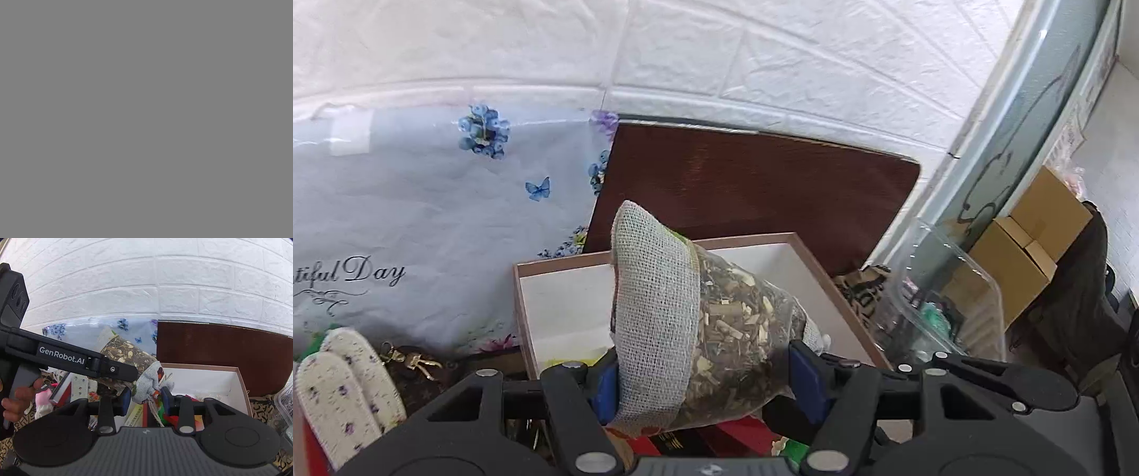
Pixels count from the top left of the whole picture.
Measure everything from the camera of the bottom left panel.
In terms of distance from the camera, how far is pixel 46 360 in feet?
0.261

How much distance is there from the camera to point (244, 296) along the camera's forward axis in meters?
0.263

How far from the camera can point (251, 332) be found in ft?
0.885

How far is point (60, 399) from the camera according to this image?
0.344 meters

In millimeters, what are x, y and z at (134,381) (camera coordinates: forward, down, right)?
(132, 24, -12)

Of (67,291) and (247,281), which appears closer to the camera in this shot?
(247,281)

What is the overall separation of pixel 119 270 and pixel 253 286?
36.2 cm

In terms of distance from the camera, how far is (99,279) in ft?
1.056

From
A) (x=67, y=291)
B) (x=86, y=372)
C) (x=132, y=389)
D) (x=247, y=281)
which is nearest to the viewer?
(x=86, y=372)

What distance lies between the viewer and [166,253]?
0.257m

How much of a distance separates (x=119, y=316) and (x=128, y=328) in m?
0.051

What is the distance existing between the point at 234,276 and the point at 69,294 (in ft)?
1.598

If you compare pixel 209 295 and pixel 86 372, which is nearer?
pixel 86 372

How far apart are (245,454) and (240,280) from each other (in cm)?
37.4

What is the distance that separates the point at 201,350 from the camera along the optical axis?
0.333 metres

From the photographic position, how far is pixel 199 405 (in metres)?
0.085

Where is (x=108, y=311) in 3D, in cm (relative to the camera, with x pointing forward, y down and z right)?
(36.9, -13.3, -11.4)
